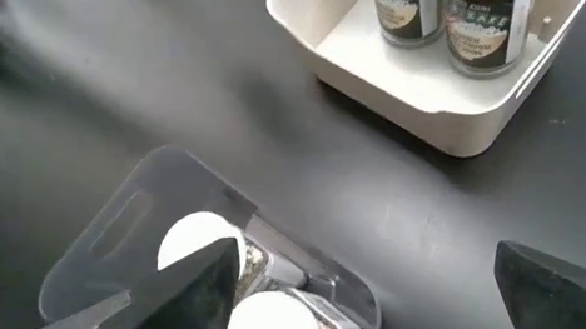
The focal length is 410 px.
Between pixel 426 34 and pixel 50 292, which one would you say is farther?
pixel 426 34

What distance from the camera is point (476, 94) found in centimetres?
30.5

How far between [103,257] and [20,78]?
34.2 centimetres

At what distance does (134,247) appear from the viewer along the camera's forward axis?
312 millimetres

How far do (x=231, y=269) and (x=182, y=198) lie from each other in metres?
0.228

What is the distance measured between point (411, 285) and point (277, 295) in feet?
0.404

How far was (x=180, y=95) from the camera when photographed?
0.420m

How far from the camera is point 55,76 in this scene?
50.0 centimetres

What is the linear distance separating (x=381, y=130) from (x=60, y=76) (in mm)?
388

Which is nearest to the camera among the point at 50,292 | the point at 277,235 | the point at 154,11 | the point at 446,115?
the point at 446,115

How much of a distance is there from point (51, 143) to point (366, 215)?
35.3cm

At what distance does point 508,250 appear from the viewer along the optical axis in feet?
0.304

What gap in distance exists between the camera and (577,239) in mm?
244

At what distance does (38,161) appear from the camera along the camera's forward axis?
45.0 centimetres

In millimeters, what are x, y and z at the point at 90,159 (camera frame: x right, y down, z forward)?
(-203, -4, 426)

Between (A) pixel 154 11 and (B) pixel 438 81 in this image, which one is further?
(A) pixel 154 11

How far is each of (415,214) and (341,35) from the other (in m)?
0.183

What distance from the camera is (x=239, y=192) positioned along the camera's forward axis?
1.143 ft

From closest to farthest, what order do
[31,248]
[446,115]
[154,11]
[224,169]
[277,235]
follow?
[446,115], [277,235], [224,169], [31,248], [154,11]

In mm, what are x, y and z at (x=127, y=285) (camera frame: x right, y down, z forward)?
(-128, 95, 320)

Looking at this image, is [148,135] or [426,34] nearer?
[426,34]

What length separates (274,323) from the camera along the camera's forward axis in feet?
0.598

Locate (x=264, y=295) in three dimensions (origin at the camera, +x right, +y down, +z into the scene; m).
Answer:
(-0.013, 0.063, 0.190)
